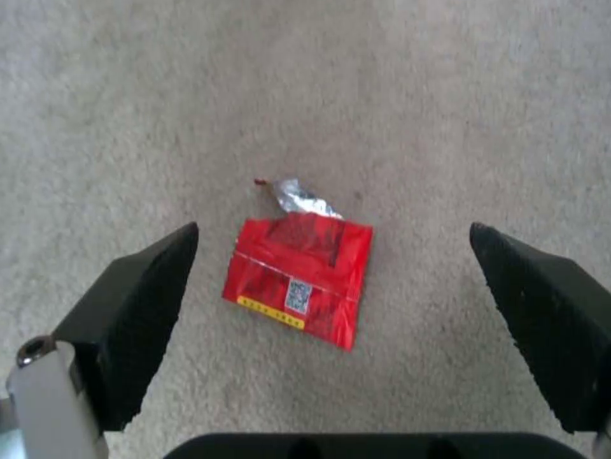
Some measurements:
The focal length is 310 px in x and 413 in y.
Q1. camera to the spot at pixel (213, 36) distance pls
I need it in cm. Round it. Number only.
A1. 22

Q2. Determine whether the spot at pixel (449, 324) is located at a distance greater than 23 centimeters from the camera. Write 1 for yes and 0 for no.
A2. 0

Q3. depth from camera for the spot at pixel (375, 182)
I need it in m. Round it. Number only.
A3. 0.18

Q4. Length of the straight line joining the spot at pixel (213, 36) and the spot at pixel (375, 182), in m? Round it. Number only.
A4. 0.14

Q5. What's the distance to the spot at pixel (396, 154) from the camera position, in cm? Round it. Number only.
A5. 19

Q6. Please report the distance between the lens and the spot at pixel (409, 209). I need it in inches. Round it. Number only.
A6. 7

